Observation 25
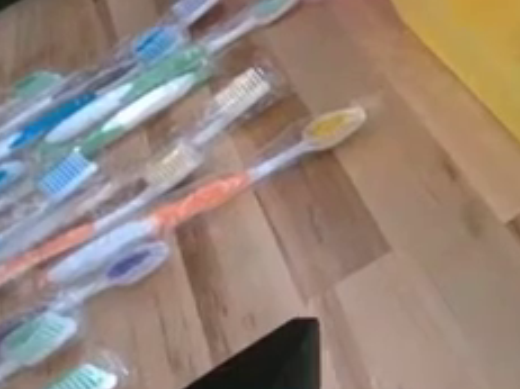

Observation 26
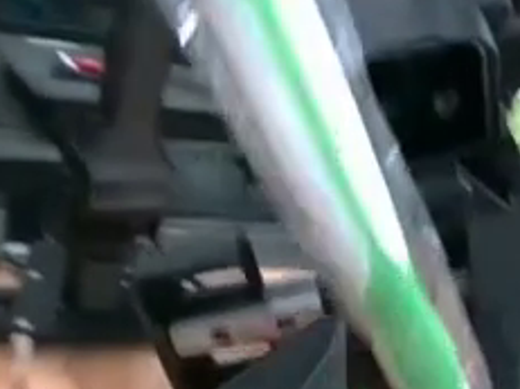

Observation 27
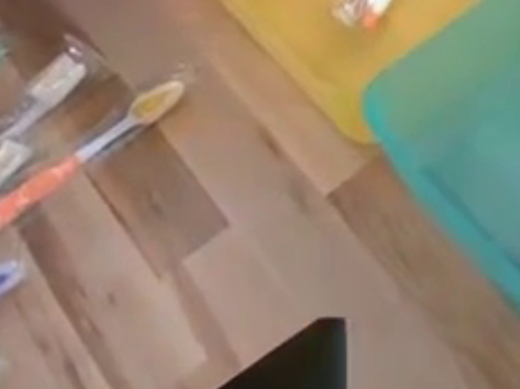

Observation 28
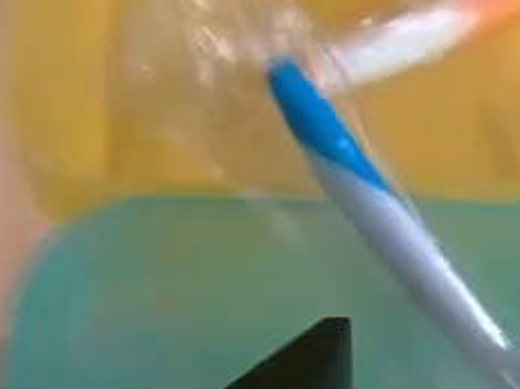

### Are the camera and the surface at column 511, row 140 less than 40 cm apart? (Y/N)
Y.

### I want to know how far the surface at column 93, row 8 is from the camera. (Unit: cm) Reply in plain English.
I'd estimate 22.1 cm.

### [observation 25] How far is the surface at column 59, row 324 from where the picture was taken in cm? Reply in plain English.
The depth is 35.7 cm.

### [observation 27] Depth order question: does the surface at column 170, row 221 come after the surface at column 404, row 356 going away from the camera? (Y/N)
Y.

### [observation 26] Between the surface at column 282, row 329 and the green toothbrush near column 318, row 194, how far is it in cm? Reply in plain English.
Roughly 11.0 cm.

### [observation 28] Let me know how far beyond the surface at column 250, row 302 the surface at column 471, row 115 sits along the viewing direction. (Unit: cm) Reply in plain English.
That's about 7.8 cm.

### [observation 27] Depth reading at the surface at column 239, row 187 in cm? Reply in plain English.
Approximately 37.8 cm.

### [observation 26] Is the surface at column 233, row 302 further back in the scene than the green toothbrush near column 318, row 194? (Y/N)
Y.

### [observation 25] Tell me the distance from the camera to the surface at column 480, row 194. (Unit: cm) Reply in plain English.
It's about 29.9 cm away.

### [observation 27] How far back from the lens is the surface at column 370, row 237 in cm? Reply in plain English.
34.5 cm.

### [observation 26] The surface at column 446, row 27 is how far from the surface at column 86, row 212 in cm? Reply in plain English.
It comes to 44.7 cm.

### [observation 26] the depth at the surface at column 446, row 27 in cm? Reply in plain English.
That's 19.2 cm.

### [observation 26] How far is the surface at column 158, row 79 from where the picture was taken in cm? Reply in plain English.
Roughly 58.5 cm from the viewpoint.

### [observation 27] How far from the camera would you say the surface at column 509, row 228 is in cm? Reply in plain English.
32.4 cm.

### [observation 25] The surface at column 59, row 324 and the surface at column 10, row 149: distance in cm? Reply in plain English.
About 17.8 cm.

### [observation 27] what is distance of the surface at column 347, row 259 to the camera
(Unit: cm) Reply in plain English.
About 34.3 cm from the camera.

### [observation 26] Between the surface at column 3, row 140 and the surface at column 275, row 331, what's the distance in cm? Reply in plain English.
They're about 87.9 cm apart.

